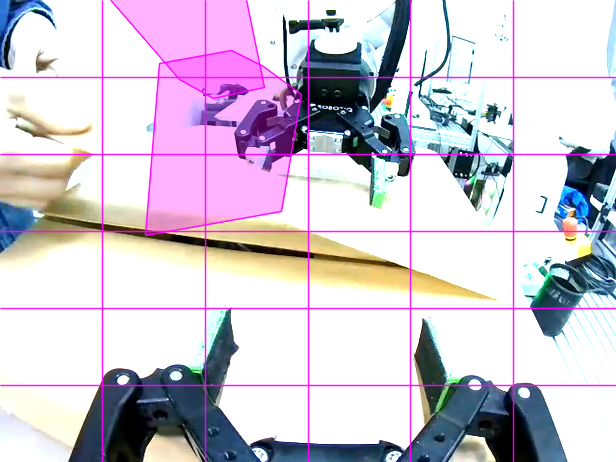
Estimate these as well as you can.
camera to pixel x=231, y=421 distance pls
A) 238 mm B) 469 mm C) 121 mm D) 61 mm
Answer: C)
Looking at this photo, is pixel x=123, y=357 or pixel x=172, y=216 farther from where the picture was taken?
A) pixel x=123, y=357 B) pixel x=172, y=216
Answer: B)
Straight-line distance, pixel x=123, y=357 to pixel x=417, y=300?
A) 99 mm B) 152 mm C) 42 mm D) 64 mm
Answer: B)
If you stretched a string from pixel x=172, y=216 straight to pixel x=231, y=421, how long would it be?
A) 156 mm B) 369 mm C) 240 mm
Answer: A)
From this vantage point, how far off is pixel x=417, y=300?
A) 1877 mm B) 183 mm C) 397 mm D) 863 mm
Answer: B)
